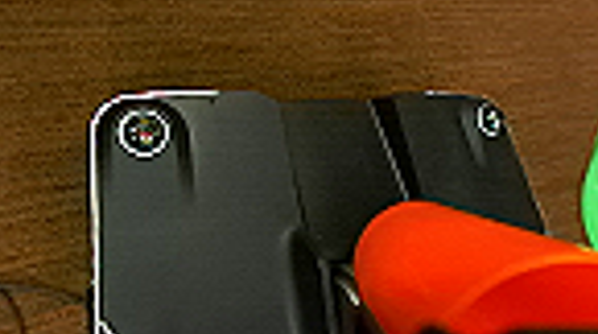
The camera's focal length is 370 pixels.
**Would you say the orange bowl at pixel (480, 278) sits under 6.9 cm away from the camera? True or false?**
False

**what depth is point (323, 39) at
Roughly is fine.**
76 cm, roughly.

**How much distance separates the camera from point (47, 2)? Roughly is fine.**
Looks like 72 cm.

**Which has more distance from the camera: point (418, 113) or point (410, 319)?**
Point (418, 113) sits farther back.

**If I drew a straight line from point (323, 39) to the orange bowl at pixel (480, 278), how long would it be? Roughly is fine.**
Roughly 69 cm.

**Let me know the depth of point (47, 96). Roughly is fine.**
The camera is 55 cm from point (47, 96).

